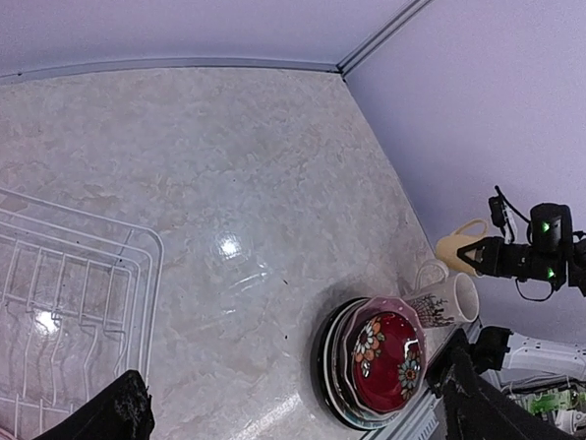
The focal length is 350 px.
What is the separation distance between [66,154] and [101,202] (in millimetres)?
85

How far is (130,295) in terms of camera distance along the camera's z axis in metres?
0.378

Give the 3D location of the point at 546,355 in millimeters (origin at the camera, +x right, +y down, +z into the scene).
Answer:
(487, 261, 510)

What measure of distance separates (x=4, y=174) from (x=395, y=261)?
27.22 inches

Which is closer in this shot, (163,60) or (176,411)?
(176,411)

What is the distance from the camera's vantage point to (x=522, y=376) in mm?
747

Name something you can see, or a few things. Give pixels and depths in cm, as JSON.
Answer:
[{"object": "yellow mug", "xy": [447, 248], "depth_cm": 62.3}]

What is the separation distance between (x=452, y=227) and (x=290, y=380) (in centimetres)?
58.8

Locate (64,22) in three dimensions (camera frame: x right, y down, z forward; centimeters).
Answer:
(-32.1, -27.8, 35.9)

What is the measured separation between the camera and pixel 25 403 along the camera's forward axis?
0.256 metres

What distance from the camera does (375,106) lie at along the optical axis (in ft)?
2.940

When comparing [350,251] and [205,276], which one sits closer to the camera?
[205,276]

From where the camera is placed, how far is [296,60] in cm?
78.1

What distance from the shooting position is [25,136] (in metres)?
0.355

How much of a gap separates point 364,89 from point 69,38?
2.431 feet

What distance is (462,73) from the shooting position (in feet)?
2.291

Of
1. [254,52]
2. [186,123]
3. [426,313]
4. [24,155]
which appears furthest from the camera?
[254,52]

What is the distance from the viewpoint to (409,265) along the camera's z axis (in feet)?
2.354
